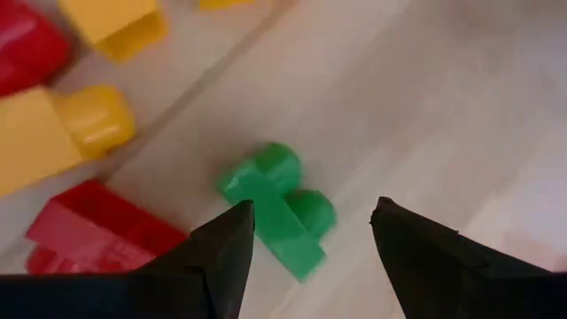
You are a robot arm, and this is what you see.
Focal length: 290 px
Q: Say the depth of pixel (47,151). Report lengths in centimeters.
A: approximately 10.8 cm
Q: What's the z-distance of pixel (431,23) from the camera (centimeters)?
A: approximately 18.4 cm
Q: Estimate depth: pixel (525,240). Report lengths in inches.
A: approximately 8.8 in
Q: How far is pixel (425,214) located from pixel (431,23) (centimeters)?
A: approximately 12.7 cm
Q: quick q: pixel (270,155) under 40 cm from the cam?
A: yes
